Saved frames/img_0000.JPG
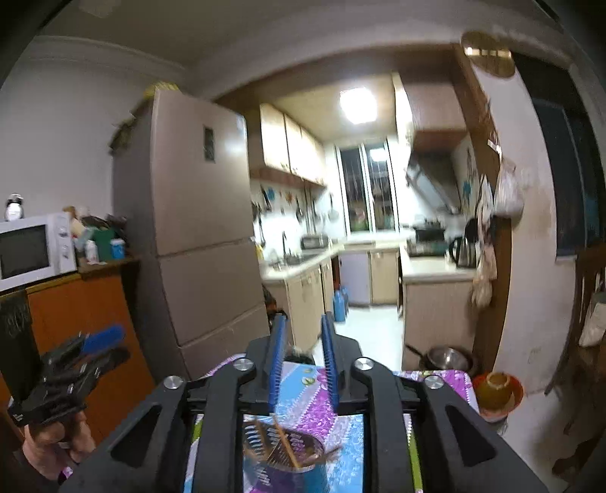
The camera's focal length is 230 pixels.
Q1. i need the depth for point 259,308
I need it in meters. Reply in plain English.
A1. Relative to the camera, point 259,308 sits at a depth of 1.20 metres.

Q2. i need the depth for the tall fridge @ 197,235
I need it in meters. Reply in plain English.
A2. The estimated depth of the tall fridge @ 197,235 from the camera is 0.87 metres.

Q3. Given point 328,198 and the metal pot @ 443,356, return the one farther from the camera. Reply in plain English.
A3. In this photo, of point 328,198 and the metal pot @ 443,356, the more distant one is point 328,198.

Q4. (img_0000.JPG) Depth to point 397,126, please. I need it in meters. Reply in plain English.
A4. The distance between the camera and point 397,126 comes out to 2.26 metres.

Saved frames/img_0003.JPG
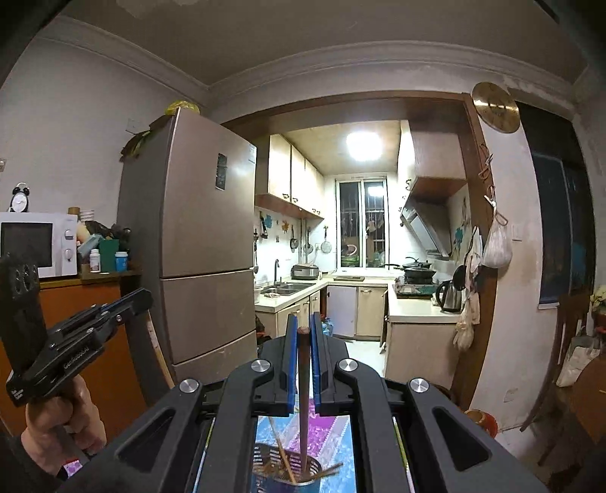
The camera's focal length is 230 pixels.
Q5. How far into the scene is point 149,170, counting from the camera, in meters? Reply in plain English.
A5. From the look of it, point 149,170 is 0.81 metres from the camera.

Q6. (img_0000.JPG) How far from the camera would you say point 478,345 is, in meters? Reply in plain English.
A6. The distance between the camera and point 478,345 comes out to 1.08 metres.

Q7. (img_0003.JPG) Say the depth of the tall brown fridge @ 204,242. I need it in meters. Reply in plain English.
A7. Along the camera's viewing axis, the tall brown fridge @ 204,242 is 0.92 metres out.

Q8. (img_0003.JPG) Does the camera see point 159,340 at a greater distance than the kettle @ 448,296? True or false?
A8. False.

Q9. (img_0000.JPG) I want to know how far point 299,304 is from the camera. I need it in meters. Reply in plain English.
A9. The range from the camera to point 299,304 is 1.82 metres.

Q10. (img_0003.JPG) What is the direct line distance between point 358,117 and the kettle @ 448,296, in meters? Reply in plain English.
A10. The direct distance between point 358,117 and the kettle @ 448,296 works out to 1.34 metres.

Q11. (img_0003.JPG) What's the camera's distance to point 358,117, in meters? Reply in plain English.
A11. The scene depth at point 358,117 is 1.31 metres.

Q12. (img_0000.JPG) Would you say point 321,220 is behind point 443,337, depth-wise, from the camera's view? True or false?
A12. True.

